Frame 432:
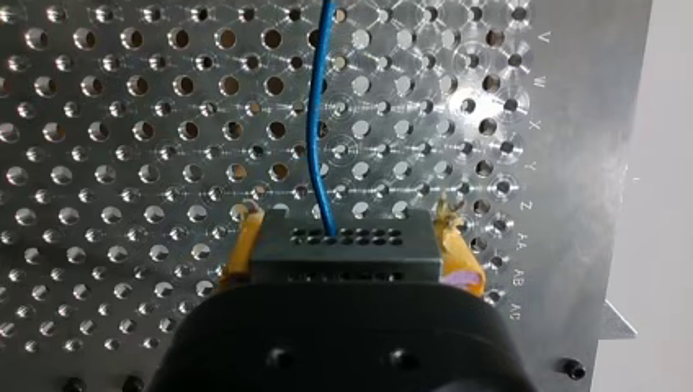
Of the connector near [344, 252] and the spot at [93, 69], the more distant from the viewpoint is the spot at [93, 69].
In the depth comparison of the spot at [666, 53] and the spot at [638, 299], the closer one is the spot at [666, 53].
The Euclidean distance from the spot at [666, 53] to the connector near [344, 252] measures 218mm.
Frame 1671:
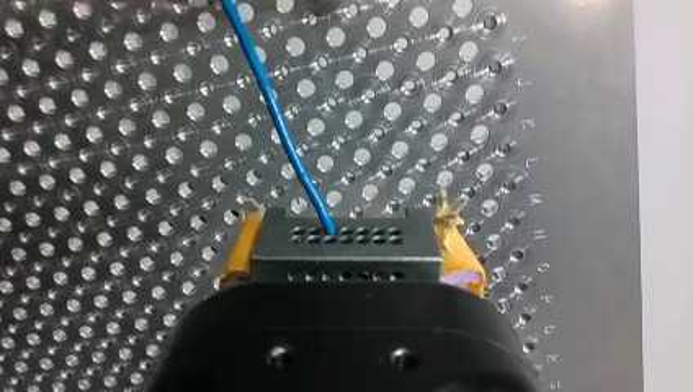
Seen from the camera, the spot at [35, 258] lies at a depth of 302mm.
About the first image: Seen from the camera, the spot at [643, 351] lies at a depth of 289mm.
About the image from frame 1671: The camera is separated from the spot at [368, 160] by 257mm.
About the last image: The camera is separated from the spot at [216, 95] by 253mm.
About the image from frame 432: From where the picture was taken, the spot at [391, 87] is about 229mm away.
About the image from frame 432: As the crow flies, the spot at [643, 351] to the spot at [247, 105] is 265mm.
